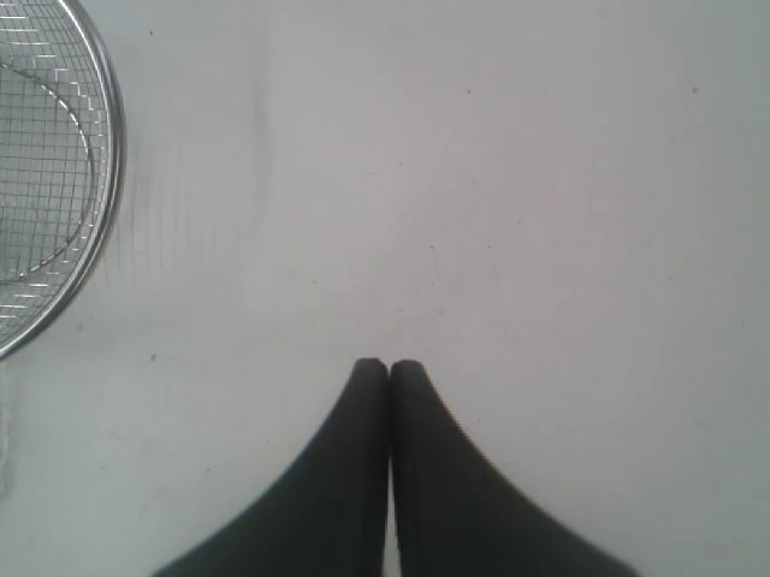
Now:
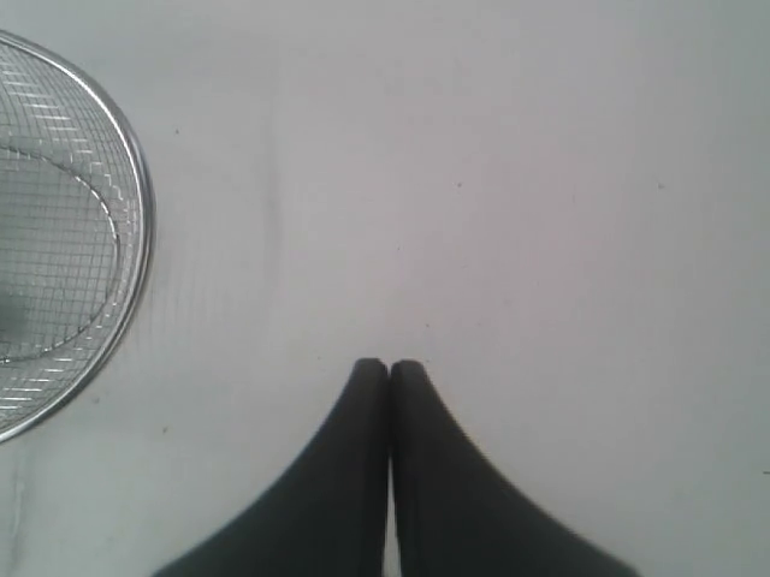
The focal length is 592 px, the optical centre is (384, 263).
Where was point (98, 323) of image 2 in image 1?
[74, 246]
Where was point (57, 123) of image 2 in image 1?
[15, 24]
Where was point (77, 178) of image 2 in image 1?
[43, 87]
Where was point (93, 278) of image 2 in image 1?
[66, 197]
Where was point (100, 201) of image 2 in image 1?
[69, 112]
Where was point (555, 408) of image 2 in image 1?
[561, 334]
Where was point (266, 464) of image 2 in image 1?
[259, 391]
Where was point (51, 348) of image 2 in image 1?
[26, 272]
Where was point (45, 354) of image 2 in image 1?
[20, 278]
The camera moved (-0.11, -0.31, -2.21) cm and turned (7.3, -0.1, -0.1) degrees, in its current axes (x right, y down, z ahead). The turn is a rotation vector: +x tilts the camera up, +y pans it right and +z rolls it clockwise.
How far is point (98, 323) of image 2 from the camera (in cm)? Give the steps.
In image 1: (74, 246)
Lens distortion: small
With the camera's turn undone = (74, 246) rotated by (-7.3, 0.1, 0.1) degrees = (74, 321)
Parallax in x = 74 - 98 = -24 px
Pixels from centre = 74 - 384 = -310 px
Depth = (focal length × move right - pixels from centre × move ahead) / parallax = (592 × (-0.11) - (-310) × (-2.21)) / (-24) = (-65.12 - 685.1) / (-24) = -750.22 / (-24) = 31.3 cm
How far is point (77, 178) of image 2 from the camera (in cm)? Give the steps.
In image 1: (43, 87)
Lens distortion: small
With the camera's turn undone = (43, 87) rotated by (-7.3, 0.1, 0.1) degrees = (54, 166)
Parallax in x = 54 - 77 = -23 px
Pixels from centre = 54 - 384 = -330 px
Depth = (focal length × move right - pixels from centre × move ahead) / parallax = (592 × (-0.11) - (-330) × (-2.21)) / (-23) = (-65.12 - 729.3) / (-23) = -794.42 / (-23) = 34.5 cm
